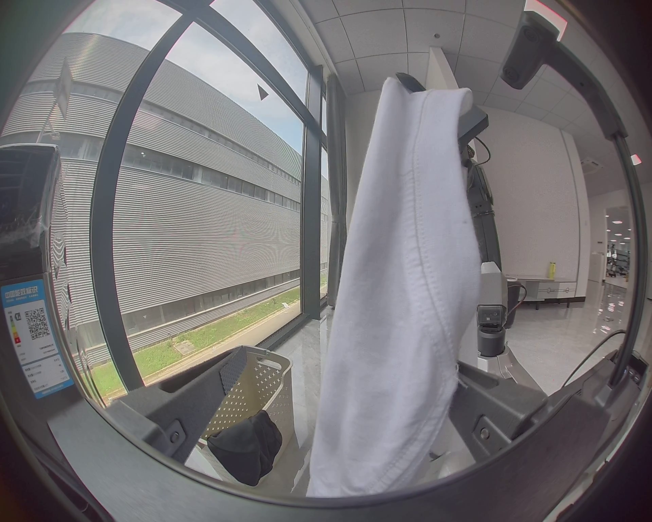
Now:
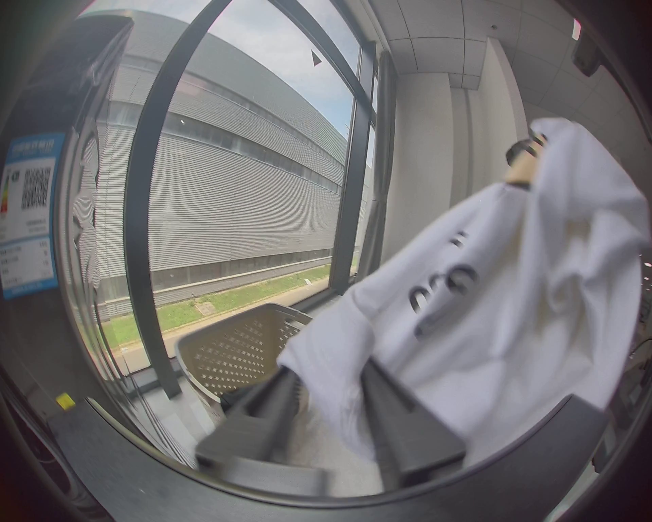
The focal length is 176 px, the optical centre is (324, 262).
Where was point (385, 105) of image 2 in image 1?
[335, 127]
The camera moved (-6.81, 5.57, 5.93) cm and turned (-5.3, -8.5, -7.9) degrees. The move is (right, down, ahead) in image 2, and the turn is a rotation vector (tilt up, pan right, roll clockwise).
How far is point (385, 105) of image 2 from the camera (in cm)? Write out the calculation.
Match in image 1: (335, 127)
Lens distortion: too large to triangulate
Depth ≈ 136.3 cm
